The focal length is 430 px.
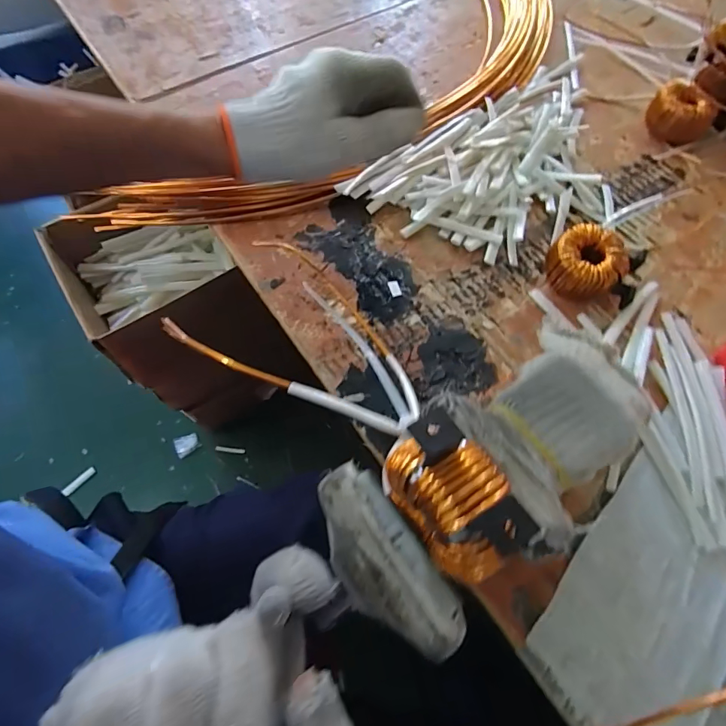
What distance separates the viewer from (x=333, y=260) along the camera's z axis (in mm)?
462

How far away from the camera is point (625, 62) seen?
0.620 m

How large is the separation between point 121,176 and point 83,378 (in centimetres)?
115.7

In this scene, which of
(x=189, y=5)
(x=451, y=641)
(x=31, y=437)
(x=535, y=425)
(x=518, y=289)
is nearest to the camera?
(x=451, y=641)

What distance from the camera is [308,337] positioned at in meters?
0.423

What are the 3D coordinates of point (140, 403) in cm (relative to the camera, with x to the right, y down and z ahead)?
(-64.5, 11.6, 123.2)

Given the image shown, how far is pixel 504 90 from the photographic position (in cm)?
55.0

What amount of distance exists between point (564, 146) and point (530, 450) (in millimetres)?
449

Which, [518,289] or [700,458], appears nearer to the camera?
[700,458]

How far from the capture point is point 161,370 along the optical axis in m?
0.781

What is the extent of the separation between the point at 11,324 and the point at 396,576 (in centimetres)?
159.1

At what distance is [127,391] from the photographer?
4.072ft

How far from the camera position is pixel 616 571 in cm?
33.6

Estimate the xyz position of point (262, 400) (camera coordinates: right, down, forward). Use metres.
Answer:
(-0.283, 0.107, 1.202)

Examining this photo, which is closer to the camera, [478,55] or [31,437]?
[478,55]

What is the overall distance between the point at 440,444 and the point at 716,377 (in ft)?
1.185

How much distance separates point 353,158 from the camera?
0.314 meters

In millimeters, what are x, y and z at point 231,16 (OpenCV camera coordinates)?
(-205, -540, 664)

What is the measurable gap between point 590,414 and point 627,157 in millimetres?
453

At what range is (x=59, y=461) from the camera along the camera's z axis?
1.152 metres

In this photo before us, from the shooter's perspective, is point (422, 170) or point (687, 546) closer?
point (687, 546)

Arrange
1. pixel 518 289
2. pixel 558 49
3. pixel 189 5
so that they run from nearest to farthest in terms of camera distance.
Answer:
pixel 518 289 < pixel 558 49 < pixel 189 5

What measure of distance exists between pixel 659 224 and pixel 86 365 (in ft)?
4.596
